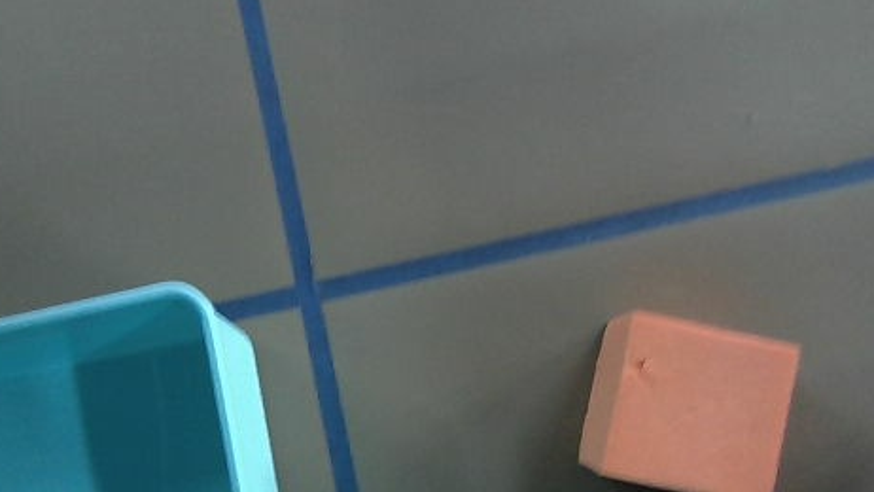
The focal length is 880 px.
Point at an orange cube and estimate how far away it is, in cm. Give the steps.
Location: (691, 398)
Edge pixels: (593, 387), (784, 426)
Apparent span = sqrt((784 - 593)**2 + (426 - 387)**2) = 195 px
Real span ~ 7.3 cm
Depth = focal length * real span / apparent span = 880 * 7.3 / 195 = 32.9 cm
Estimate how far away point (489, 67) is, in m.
0.395
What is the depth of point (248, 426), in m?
0.337
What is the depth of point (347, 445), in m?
0.391
